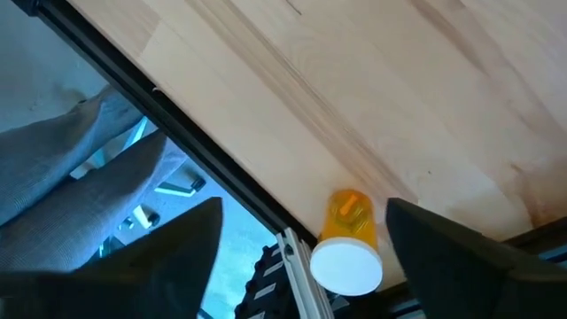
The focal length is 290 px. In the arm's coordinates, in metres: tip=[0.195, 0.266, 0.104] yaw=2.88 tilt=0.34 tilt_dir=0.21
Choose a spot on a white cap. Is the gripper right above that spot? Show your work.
White cap: pixel (351, 241)
Where the gripper would land: (345, 111)
Offset right in the image ≈ 0.017 m
Offset up in the image ≈ -0.057 m
Image right, in the arm's axes = (cos(yaw), sin(yaw)) = (cos(2.88), sin(2.88)) = (-0.966, 0.259)
Image up, in the arm's axes = (-sin(yaw), cos(yaw)) = (-0.259, -0.966)
Move = offset right × image right + offset up × image up = 0.017 × (-0.966, 0.259) + (-0.057) × (-0.259, -0.966) = (-0.002, 0.059) m
Goal = tip + move = (0.195, 0.266) + (-0.002, 0.059) = (0.193, 0.325) m
Distance to move = √((-0.002)² + 0.059²) = 0.059 m
Lined up (within 0.02 m)? 0.059 ≥ 0.02, so no
